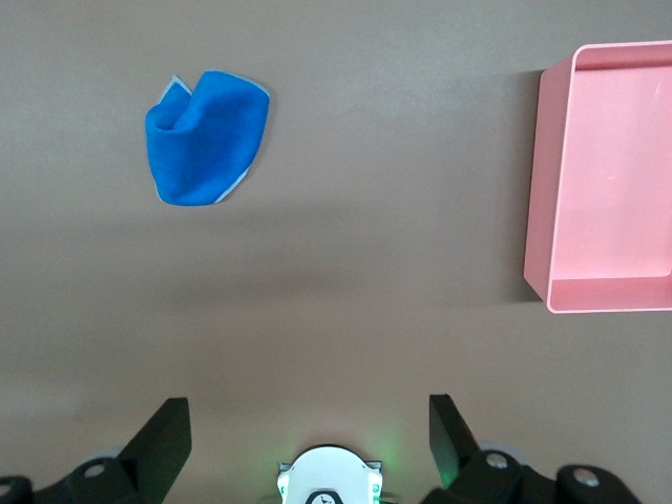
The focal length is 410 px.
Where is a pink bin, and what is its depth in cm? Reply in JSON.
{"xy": [599, 254], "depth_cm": 60.3}
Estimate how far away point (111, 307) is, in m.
0.658
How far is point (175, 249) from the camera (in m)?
0.628
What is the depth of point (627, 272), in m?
0.609
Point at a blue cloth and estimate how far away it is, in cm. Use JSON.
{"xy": [204, 131], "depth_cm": 52.0}
